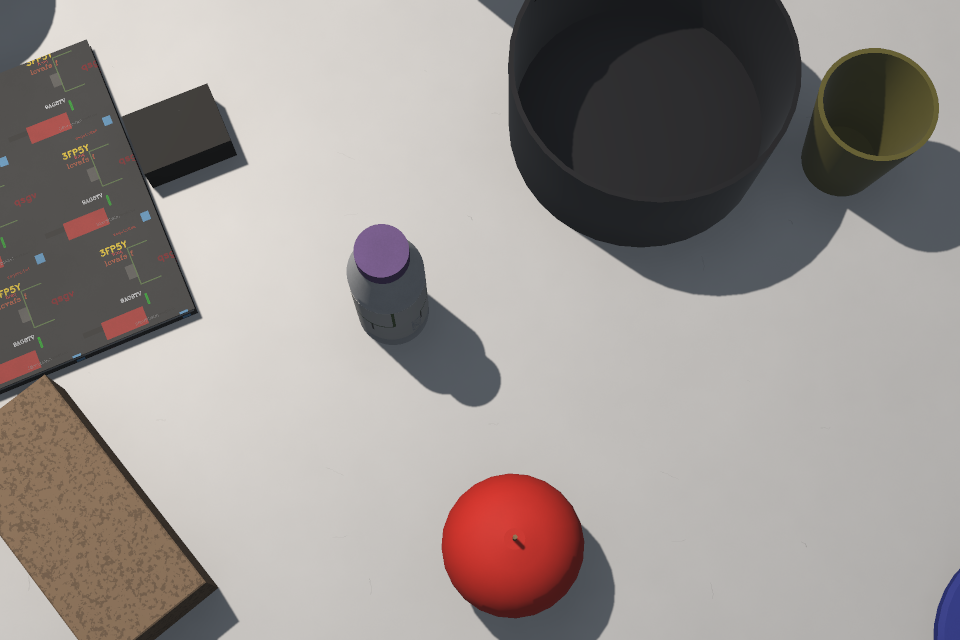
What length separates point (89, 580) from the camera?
2.700 feet

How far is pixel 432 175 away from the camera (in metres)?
0.930

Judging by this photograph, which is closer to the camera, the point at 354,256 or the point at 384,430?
the point at 354,256

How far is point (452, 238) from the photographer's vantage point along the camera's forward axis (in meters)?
0.920

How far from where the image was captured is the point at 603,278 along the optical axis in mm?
914

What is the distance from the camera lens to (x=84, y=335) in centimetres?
89.2

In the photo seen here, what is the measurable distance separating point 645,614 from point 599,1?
386mm

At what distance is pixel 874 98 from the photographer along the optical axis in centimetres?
89.7

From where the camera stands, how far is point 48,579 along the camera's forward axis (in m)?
0.823

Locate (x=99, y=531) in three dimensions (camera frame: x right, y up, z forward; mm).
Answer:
(-216, -120, 830)

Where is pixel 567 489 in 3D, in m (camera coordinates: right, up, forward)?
(0.053, -0.102, 0.882)

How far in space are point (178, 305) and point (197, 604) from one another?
181 mm

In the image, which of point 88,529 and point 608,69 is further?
point 608,69

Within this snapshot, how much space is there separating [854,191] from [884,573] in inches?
9.28

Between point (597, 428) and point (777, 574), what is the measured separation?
0.450 ft

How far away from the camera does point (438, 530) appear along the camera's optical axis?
2.872ft

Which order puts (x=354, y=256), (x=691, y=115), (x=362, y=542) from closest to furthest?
(x=354, y=256) < (x=362, y=542) < (x=691, y=115)
